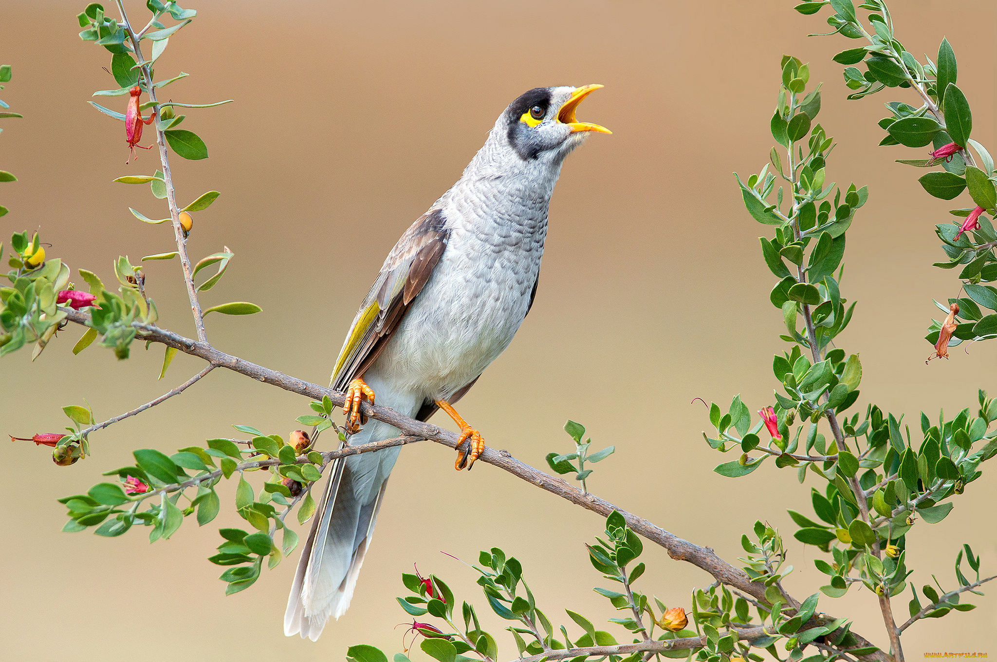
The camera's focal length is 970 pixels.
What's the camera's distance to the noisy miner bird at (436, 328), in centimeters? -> about 39.2 centimeters
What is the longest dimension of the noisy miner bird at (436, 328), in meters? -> about 0.250 meters
